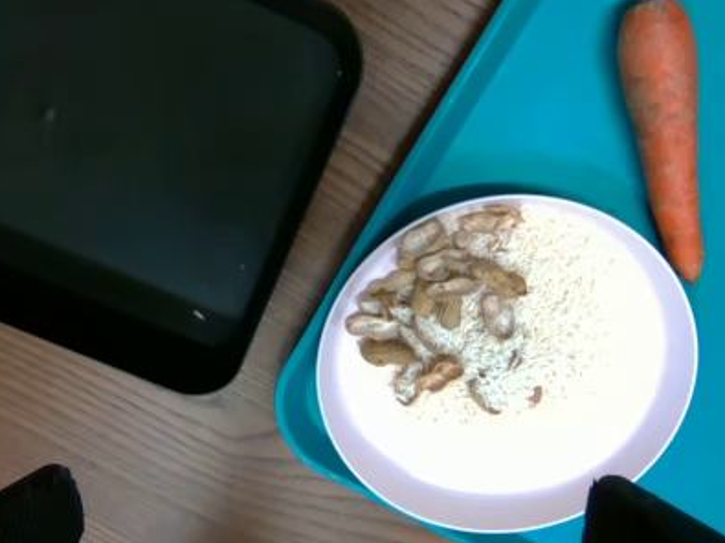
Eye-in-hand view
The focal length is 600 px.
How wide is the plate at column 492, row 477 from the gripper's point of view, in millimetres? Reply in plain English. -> The breadth of the plate at column 492, row 477 is about 184 millimetres.
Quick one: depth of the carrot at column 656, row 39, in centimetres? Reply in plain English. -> Measured from the camera, the carrot at column 656, row 39 is 23.8 centimetres away.
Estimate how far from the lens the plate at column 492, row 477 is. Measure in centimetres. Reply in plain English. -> The camera sees the plate at column 492, row 477 at a depth of 33.1 centimetres.
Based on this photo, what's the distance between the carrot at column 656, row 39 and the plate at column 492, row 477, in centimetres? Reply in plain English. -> The segment joining the carrot at column 656, row 39 and the plate at column 492, row 477 has a length of 23.0 centimetres.
